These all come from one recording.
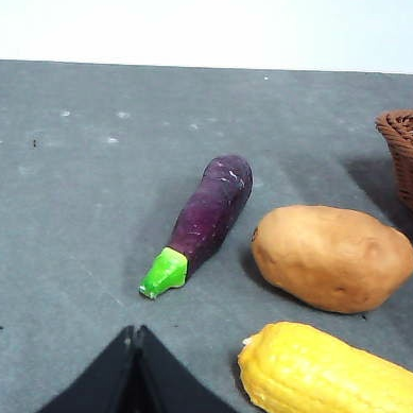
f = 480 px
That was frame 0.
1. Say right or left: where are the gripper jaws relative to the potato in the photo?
left
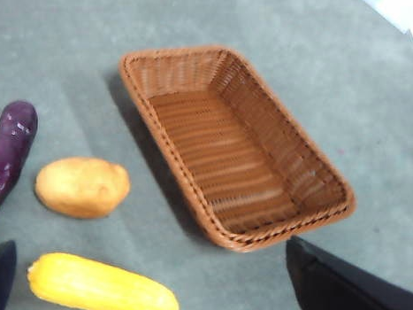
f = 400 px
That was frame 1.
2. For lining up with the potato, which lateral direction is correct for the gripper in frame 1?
left
